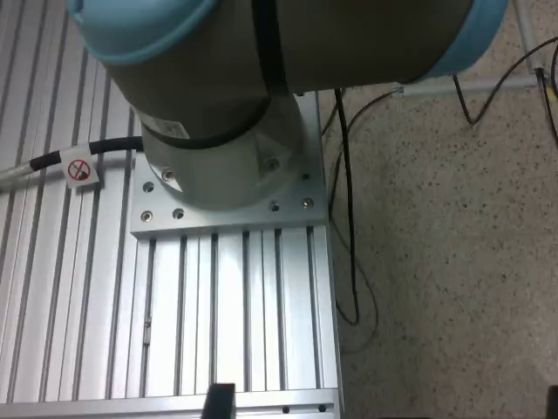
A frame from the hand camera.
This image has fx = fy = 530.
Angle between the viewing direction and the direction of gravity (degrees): 23
